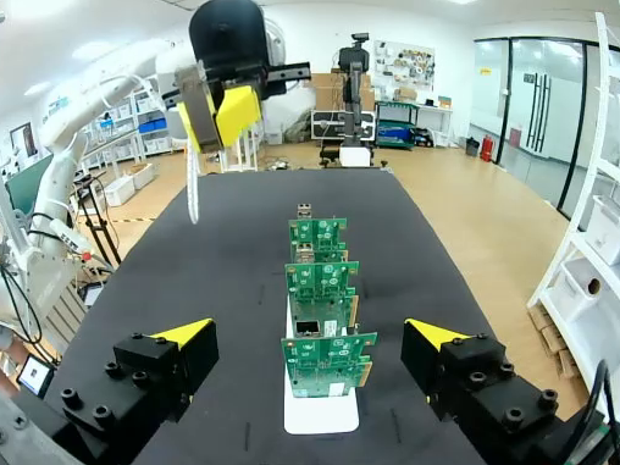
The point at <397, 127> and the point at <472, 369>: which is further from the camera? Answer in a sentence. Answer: The point at <397, 127> is more distant.
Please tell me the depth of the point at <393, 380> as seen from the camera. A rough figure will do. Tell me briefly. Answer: Looks like 258 millimetres.
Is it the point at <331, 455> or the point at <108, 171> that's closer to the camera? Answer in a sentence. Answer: I'd say the point at <331, 455>.
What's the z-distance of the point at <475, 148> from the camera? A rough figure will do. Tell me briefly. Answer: About 3574 millimetres.
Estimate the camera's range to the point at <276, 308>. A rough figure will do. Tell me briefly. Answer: About 365 millimetres.
